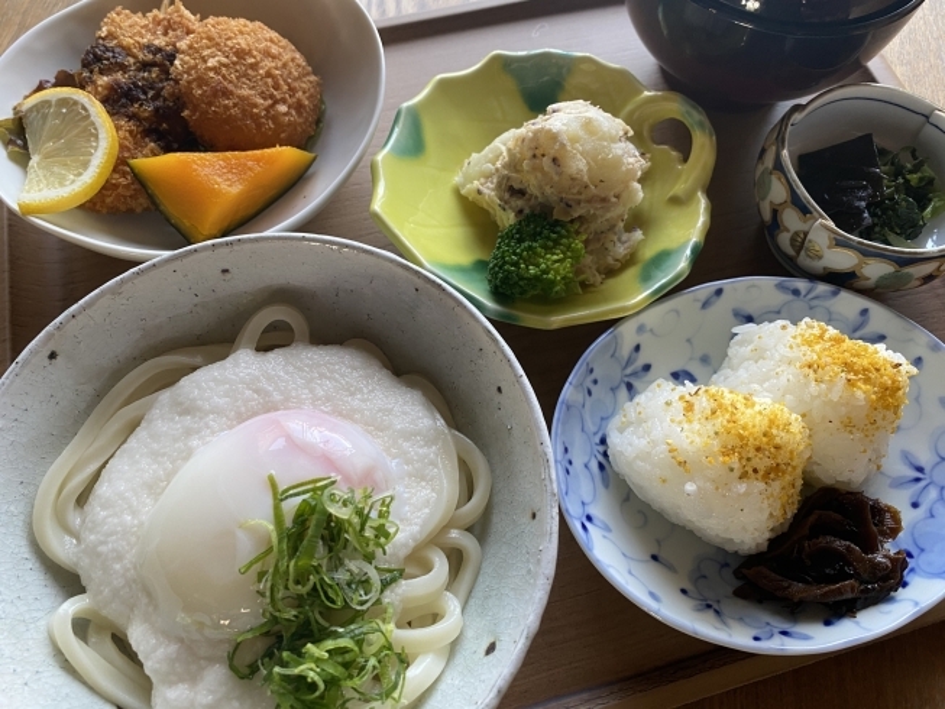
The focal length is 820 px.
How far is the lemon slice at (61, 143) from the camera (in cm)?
33.4
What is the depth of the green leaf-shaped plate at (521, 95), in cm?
36.6
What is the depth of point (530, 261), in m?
0.33
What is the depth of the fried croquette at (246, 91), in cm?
35.5
